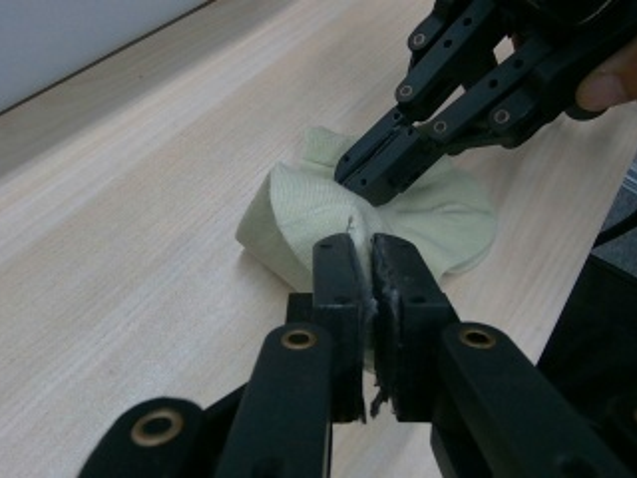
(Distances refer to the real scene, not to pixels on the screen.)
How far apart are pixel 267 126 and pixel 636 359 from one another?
0.284m

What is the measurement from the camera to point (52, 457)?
141mm

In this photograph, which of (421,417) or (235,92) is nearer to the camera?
(421,417)

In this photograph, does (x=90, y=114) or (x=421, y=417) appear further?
(x=90, y=114)

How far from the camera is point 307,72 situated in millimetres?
239

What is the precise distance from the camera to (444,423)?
0.072 metres

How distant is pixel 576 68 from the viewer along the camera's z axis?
0.464ft

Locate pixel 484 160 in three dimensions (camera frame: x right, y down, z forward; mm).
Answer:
(88, -42, 227)

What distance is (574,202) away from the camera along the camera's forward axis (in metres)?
0.222

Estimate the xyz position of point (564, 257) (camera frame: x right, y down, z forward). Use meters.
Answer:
(0.118, 0.009, 0.205)

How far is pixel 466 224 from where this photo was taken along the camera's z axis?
206 millimetres

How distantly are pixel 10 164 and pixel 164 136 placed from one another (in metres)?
0.065

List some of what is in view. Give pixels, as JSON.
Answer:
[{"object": "sock", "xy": [357, 226]}]

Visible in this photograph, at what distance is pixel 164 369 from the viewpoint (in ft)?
0.519

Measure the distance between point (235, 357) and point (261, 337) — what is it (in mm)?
12

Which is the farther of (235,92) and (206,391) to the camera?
(235,92)

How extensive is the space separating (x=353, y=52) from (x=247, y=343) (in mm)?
178

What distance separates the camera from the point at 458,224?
204 mm
